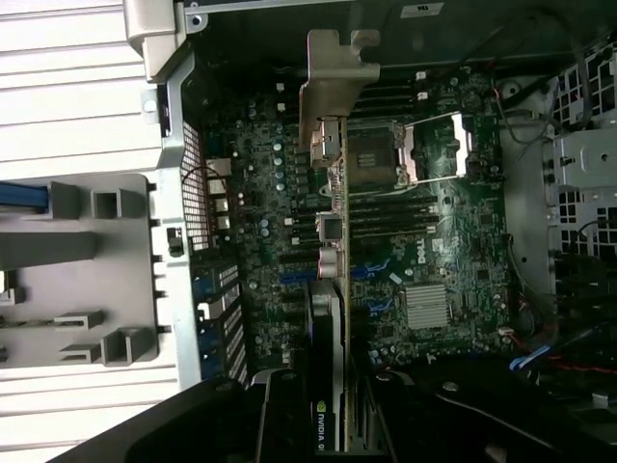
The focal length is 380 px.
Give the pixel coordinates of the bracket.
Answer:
[335, 77]

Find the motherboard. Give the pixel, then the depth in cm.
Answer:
(435, 251), 40.0 cm

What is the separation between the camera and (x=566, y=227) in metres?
0.397

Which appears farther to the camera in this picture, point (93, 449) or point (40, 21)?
point (40, 21)

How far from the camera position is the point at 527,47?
35.4 cm

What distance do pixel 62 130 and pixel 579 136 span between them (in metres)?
0.515

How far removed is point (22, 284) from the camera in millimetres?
417

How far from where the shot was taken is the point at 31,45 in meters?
0.415

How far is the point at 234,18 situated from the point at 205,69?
54mm

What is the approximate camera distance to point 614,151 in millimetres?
319

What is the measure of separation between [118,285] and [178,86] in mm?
252

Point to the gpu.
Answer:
[331, 260]

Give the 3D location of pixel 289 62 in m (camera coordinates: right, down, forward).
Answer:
(-0.017, -0.168, 0.364)

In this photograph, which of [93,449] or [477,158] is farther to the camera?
[477,158]

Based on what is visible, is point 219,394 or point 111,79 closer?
point 219,394

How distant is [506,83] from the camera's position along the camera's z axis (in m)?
0.410

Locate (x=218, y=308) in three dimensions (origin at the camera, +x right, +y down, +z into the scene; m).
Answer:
(-0.073, 0.059, 0.312)

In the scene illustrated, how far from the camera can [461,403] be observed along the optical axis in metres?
0.093

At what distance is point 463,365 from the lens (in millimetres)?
385

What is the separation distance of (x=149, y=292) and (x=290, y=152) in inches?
8.56
